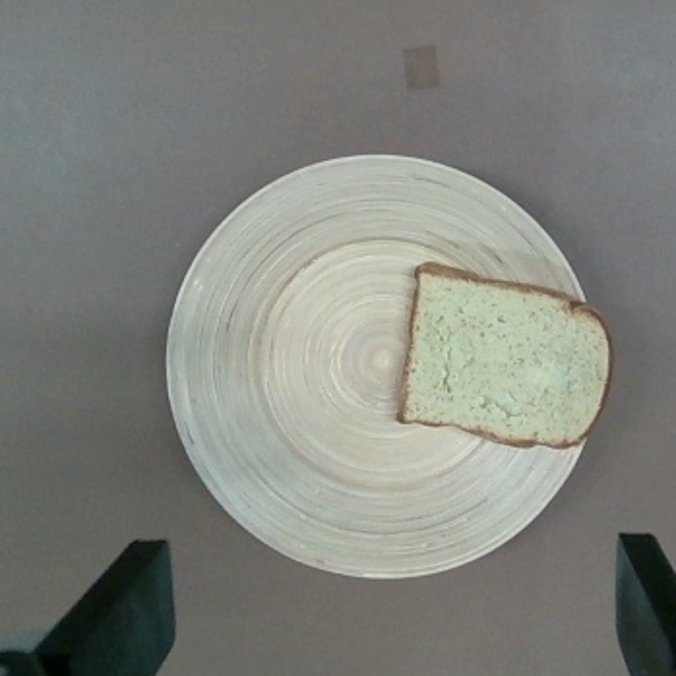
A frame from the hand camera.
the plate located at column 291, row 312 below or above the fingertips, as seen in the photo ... Above.
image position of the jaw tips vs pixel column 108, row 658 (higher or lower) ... Higher.
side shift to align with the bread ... 5 cm to the right.
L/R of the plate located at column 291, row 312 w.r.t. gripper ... Left.
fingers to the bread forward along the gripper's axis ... 35 cm.
